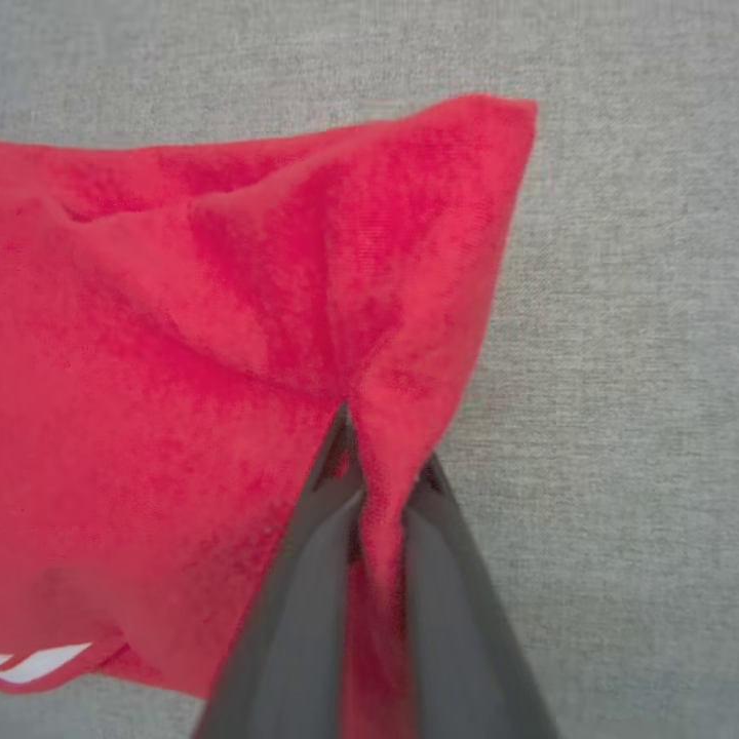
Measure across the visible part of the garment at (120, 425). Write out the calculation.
True size: about 15.5 cm
Opposite edges: (94, 670), (151, 148)
Size in pixels = sqrt((151 - 94)^2 + (670 - 148)^2) = 525 px
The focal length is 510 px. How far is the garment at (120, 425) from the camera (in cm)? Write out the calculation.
Distance from the camera = focal length * true size / size in pixels = 510 * 15.5 / 525 = 15.1 cm
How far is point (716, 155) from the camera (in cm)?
13.6
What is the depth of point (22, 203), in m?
0.148
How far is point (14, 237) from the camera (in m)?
0.148
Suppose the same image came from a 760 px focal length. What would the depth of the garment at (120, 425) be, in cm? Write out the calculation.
Distance from the camera = focal length * true size / size in pixels = 760 * 15.5 / 525 = 22.4 cm
